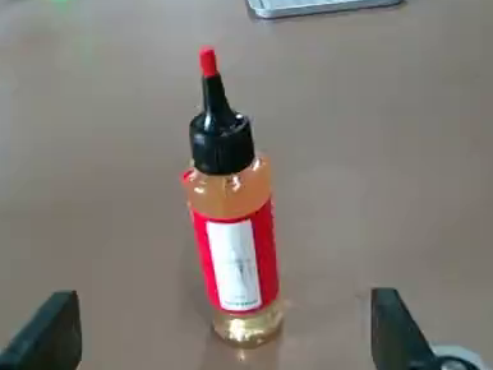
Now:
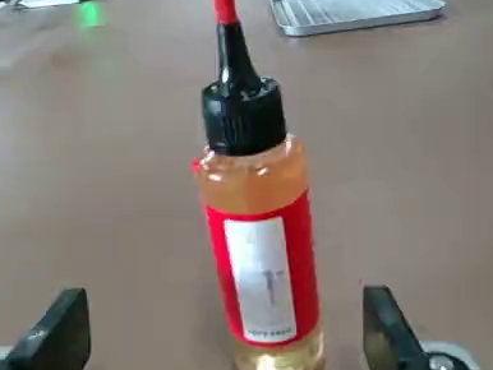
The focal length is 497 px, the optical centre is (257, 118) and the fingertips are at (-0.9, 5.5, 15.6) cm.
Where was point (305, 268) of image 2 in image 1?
[268, 255]
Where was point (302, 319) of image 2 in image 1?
[265, 293]
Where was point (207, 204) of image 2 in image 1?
[193, 209]
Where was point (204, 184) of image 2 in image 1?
[191, 194]
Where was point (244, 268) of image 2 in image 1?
[221, 257]
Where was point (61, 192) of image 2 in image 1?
[49, 177]
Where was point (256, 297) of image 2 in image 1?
[230, 278]
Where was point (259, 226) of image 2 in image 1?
[233, 227]
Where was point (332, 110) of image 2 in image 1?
[297, 97]
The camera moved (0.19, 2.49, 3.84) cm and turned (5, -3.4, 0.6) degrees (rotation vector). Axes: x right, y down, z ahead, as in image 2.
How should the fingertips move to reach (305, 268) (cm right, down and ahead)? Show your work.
In image 1: (268, 255)
Lens distortion: small
Corrected for the turn = (268, 255) rotated by (-5, 3.4, -0.6) degrees = (300, 303)
Shift in y = 303 − 268 = 35 px
Pixels from centre = 303 − 118 = 185 px
Depth = (focal length × move down − pixels from centre × move ahead) / shift = (497 × 2.49 − 185 × 3.84) / 35 = (1237.53 − 710.4) / 35 = 527.13 / 35 = 15.1 cm
Right of the camera = (x − centre x) × depth / focal length = (305 − 257) × 15.1 / 497 = 1.5 cm
Down from the camera = (y − centre y) × depth / focal length = (268 − 118) × 15.1 / 497 = 4.6 cm
From the fingertips = (right, down, depth) − fingertips = (1.5, 4.6, 15.1) − (-0.9, 5.5, 15.6) = (2.4, -0.9, -0.5) cm
If I closed now, would that point be between the fingertips? maybe
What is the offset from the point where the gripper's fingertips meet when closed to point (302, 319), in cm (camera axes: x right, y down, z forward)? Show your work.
In image 1: (265, 293)
Lens distortion: small
Corrected for the turn = (265, 293) rotated by (-5, 3.4, -0.6) degrees = (298, 344)
Shift in y = 344 − 319 = 25 px
Pixels from centre = 344 − 118 = 226 px
Depth = (focal length × move down − pixels from centre × move ahead) / shift = (497 × 2.49 − 226 × 3.84) / 25 = (1237.53 − 867.84) / 25 = 369.69 / 25 = 14.8 cm
Right of the camera = (x − centre x) × depth / focal length = (302 − 257) × 14.8 / 497 = 1.3 cm
Down from the camera = (y − centre y) × depth / focal length = (319 − 118) × 14.8 / 497 = 6.0 cm
From the fingertips = (right, down, depth) − fingertips = (1.3, 6.0, 14.8) − (-0.9, 5.5, 15.6) = (2.2, 0.5, -0.8) cm
If I closed now, would that point be between the fingertips? maybe
